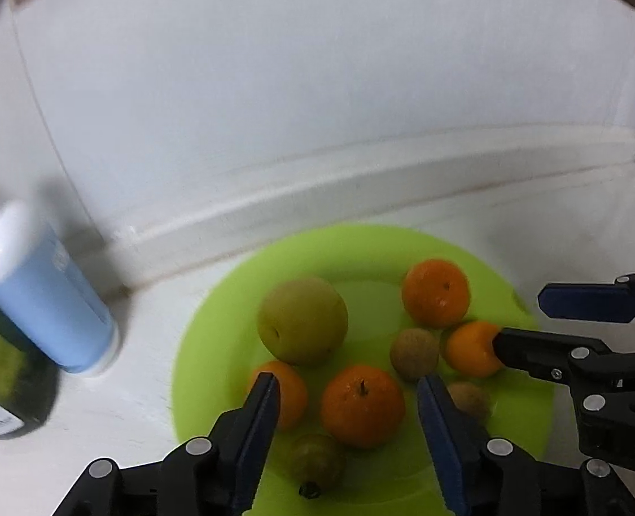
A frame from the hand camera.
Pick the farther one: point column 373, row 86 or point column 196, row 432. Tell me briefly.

Point column 373, row 86 sits farther back.

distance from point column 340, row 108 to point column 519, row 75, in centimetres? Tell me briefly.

That's roughly 18.4 cm.

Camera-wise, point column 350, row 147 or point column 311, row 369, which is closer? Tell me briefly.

Going with point column 311, row 369.

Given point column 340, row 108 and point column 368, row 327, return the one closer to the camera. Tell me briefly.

It looks like point column 368, row 327 is nearer.

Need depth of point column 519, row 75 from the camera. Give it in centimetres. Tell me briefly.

Looks like 25.7 cm.

